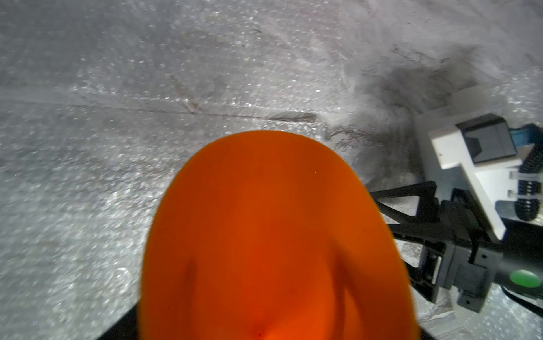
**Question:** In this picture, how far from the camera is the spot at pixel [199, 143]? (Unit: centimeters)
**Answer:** 22.2 cm

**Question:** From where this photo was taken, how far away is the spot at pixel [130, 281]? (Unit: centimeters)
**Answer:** 20.5 cm

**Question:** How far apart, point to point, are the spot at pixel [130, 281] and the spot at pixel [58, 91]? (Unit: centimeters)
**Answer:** 19.7 cm

